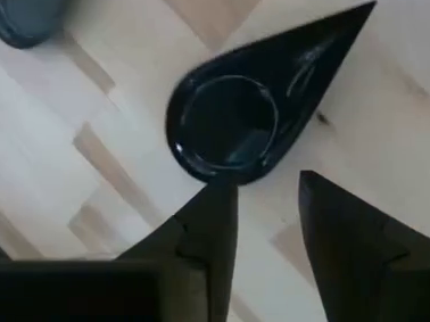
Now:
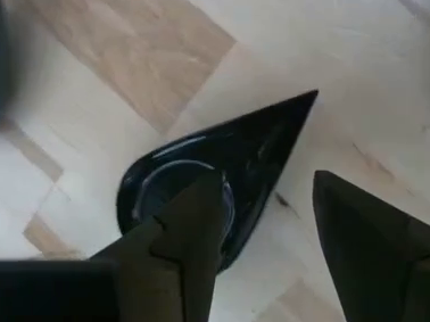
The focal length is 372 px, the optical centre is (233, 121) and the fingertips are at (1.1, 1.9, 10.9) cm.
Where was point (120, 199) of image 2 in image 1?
[171, 108]
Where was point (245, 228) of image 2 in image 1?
[284, 143]
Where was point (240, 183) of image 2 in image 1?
[284, 100]
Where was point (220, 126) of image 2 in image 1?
[267, 40]
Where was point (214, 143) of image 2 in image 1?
[261, 59]
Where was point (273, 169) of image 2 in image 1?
[318, 87]
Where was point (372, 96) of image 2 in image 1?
[421, 18]
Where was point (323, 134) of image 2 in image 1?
[369, 54]
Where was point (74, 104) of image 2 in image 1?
[130, 18]
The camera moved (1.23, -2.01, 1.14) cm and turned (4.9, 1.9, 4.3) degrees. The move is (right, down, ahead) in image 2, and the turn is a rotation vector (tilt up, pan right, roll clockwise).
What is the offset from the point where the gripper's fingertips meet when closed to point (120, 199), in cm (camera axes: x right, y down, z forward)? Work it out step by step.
Match in image 1: (171, 108)
Lens distortion: small
Without the rotation = (171, 108) rotated by (-4.9, -1.9, -4.3) degrees = (159, 145)
Disparity in y = 145 - 199 = -54 px
Pixels from centre = 145 - 121 = 24 px
Depth = (focal length * move down - pixels from centre * move ahead) / disparity = (372 * (-2.01) - 24 * 1.14) / (-54) = (-747.72 - 27.36) / (-54) = -775.08 / (-54) = 14.4 cm
Right of the camera = (x - centre x) * depth / focal length = (120 - 233) * 14.4 / 372 = -4.4 cm
Down from the camera = (y - centre y) * depth / focal length = (199 - 121) * 14.4 / 372 = 3.0 cm
From the fingertips = (right, down, depth) - fingertips = (-4.4, 3.0, 14.4) - (1.1, 1.9, 10.9) = (-5.5, 1.1, 3.5) cm
Would the fingertips close on that exact spot? no
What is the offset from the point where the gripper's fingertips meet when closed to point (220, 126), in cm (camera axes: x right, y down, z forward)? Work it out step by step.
Match in image 1: (267, 40)
Lens distortion: small
Without the rotation = (267, 40) rotated by (-4.9, -1.9, -4.3) degrees = (249, 71)
Disparity in y = 71 - 126 = -55 px
Pixels from centre = 71 - 121 = -50 px
Depth = (focal length * move down - pixels from centre * move ahead) / disparity = (372 * (-2.01) - (-50) * 1.14) / (-55) = (-747.72 - (-57)) / (-55) = -690.72 / (-55) = 12.6 cm
Right of the camera = (x - centre x) * depth / focal length = (220 - 233) * 12.6 / 372 = -0.4 cm
Down from the camera = (y - centre y) * depth / focal length = (126 - 121) * 12.6 / 372 = 0.2 cm
From the fingertips = (right, down, depth) - fingertips = (-0.4, 0.2, 12.6) - (1.1, 1.9, 10.9) = (-1.5, -1.7, 1.7) cm
Would the fingertips close on that exact spot? no
